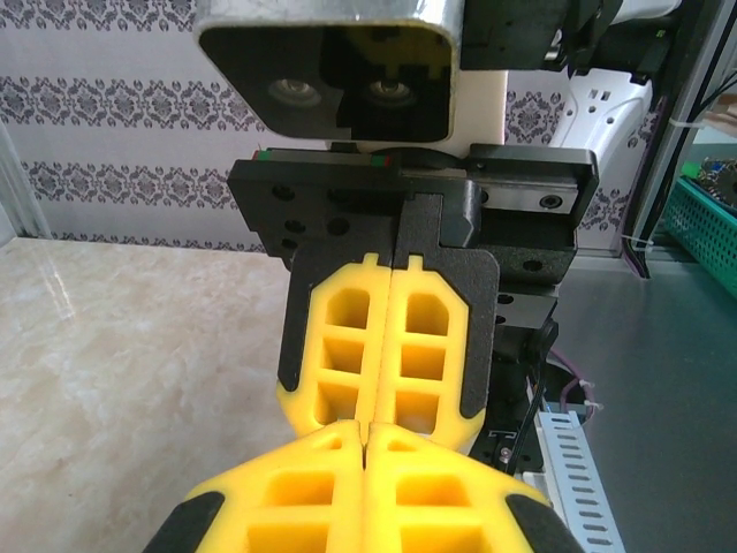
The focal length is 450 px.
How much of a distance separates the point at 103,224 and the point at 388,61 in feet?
2.84

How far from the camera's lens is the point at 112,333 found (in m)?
0.56

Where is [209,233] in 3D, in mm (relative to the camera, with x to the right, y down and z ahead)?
(-265, -82, 791)

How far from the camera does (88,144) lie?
725 millimetres

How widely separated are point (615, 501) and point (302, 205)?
40.6 cm

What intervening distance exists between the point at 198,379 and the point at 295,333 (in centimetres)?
42.7

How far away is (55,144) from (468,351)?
847mm

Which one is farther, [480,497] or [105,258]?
[105,258]

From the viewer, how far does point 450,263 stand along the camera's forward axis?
11.2cm

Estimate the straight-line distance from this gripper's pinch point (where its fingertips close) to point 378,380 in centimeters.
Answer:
1.8

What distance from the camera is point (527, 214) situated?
0.450 feet

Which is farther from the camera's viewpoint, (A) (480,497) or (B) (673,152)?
(B) (673,152)

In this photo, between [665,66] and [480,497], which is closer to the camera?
[480,497]

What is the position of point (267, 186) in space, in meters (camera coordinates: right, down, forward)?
(-0.026, -0.026, 0.126)

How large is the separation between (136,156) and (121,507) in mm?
548

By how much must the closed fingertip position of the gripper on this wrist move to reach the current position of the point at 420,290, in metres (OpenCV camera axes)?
(0.014, -0.032, 0.018)

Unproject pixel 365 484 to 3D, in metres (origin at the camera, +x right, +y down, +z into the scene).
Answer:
(0.001, 0.030, 0.067)

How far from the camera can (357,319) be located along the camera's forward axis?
0.12 meters

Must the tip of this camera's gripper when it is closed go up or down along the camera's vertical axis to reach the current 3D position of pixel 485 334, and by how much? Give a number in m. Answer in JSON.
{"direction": "up", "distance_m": 0.021}

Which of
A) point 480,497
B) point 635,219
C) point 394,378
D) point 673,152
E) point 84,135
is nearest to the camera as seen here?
point 480,497

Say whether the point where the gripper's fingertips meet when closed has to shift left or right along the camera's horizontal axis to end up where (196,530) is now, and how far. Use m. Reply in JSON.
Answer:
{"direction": "left", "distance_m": 0.021}

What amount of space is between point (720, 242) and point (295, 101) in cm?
73.6

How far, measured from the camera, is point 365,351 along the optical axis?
110 mm

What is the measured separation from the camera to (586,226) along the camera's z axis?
2.325ft

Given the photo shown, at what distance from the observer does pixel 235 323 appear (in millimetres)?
577

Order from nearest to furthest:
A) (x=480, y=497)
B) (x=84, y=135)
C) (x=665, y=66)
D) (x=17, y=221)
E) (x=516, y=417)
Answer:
(x=480, y=497) < (x=665, y=66) < (x=516, y=417) < (x=84, y=135) < (x=17, y=221)

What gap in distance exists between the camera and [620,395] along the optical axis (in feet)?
1.58
